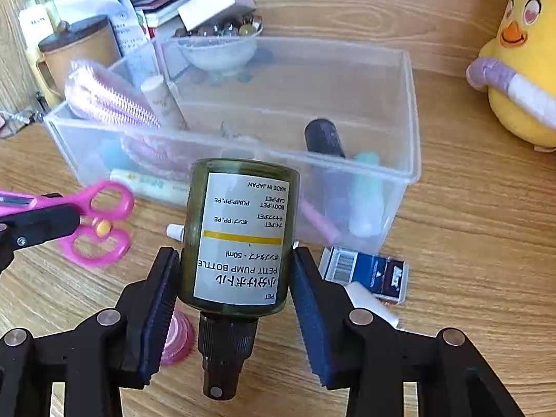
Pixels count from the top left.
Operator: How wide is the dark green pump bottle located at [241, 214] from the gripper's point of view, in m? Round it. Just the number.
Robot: 0.04
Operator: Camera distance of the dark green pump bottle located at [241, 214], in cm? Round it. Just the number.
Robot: 10
